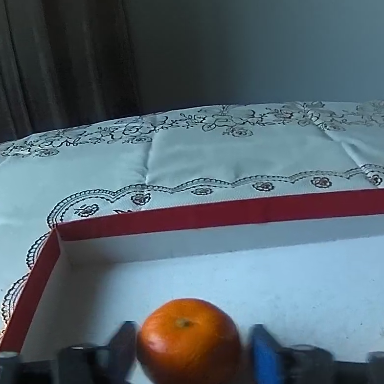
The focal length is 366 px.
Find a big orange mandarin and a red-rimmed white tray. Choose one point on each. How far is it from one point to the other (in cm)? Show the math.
Big orange mandarin: pixel (188, 348), depth ≈ 13.5 cm
Red-rimmed white tray: pixel (267, 211), depth ≈ 22.3 cm
Difference across the image ≈ 7.6 cm
Depth difference = 22.3 − 13.5 = 8.8 cm
Straight-line distance = √(difference across the image² + depth difference²) = √(7.6² + 8.8²) = 11.6 cm
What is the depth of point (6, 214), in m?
0.31
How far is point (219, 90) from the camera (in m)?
1.09
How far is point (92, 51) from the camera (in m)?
0.99
